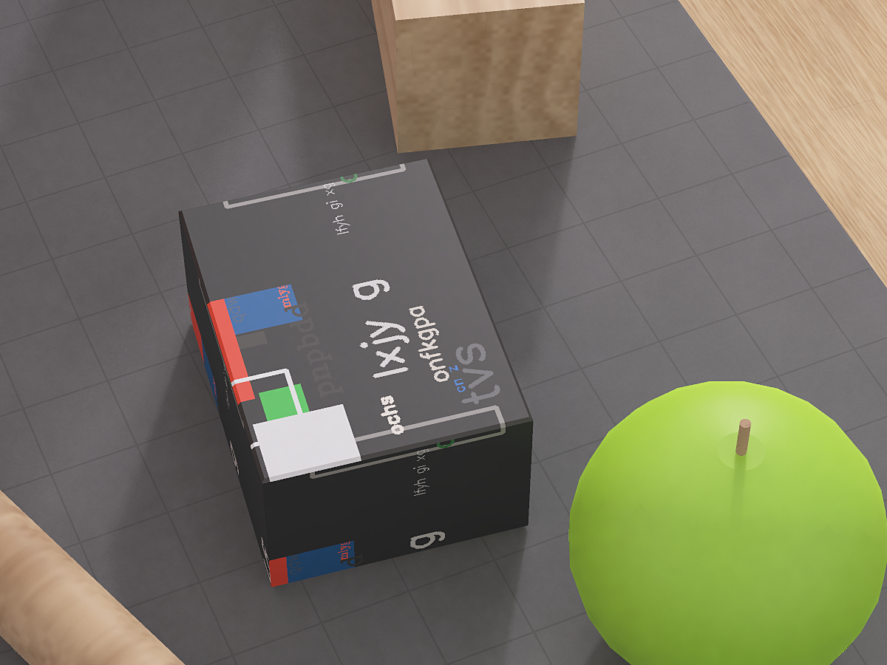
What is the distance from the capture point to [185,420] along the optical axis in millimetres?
657

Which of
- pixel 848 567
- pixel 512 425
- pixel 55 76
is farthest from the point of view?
pixel 55 76

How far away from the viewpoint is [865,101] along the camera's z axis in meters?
2.034

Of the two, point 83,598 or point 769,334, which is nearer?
point 83,598

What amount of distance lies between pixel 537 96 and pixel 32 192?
0.467 ft

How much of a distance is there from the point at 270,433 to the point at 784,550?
0.124 metres

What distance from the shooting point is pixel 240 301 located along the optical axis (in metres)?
0.624

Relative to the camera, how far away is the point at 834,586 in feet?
1.847

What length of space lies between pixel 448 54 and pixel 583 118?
5.5 cm

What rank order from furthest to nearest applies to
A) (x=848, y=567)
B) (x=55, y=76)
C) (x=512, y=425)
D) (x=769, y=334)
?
(x=55, y=76)
(x=769, y=334)
(x=512, y=425)
(x=848, y=567)

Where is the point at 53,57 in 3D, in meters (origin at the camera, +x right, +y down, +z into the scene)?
(-0.113, -0.080, 0.741)

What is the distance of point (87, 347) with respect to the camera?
0.672 metres

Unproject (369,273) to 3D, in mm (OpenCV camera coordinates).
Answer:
(-18, -15, 630)

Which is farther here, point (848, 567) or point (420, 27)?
point (420, 27)

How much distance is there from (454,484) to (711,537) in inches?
3.10

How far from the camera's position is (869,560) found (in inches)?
22.47

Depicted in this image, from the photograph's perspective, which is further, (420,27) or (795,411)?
(420,27)

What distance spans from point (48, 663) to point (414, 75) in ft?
0.652

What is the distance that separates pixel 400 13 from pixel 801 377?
143mm

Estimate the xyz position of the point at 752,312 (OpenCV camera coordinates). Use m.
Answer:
(0.082, -0.005, 0.680)

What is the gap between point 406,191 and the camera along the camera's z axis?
0.648 metres

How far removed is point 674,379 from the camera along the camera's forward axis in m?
0.666

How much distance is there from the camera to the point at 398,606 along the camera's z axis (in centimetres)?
62.1
